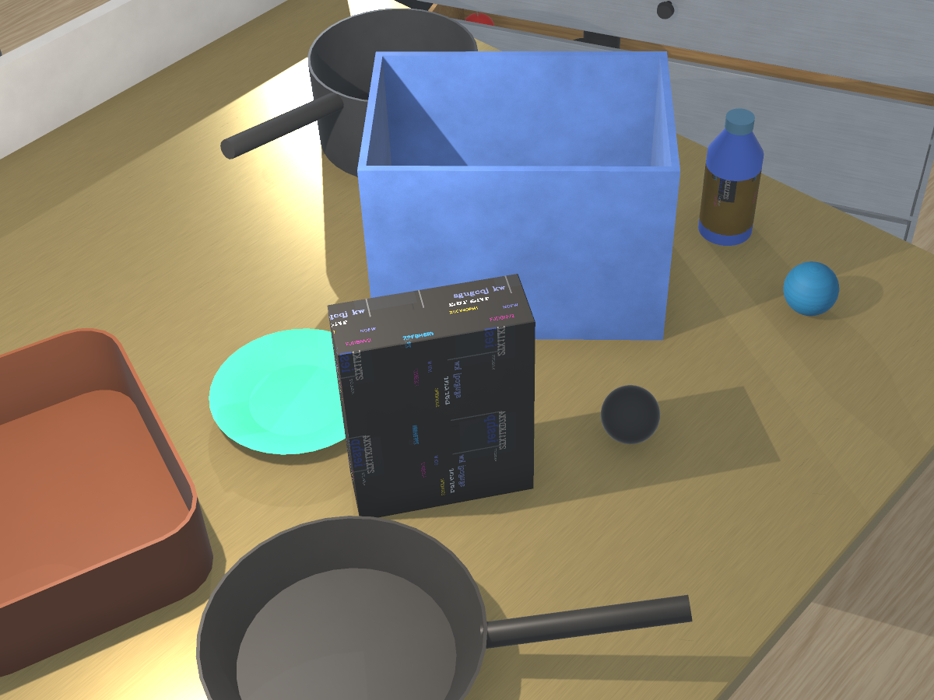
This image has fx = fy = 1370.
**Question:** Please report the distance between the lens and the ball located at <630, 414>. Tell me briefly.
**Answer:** Around 1.28 metres.

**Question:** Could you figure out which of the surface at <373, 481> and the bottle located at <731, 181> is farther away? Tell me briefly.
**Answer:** I think the bottle located at <731, 181>.

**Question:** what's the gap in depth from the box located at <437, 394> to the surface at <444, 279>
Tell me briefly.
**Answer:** By about 0.21 metres.

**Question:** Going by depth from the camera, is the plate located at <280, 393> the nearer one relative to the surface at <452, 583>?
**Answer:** Nope.

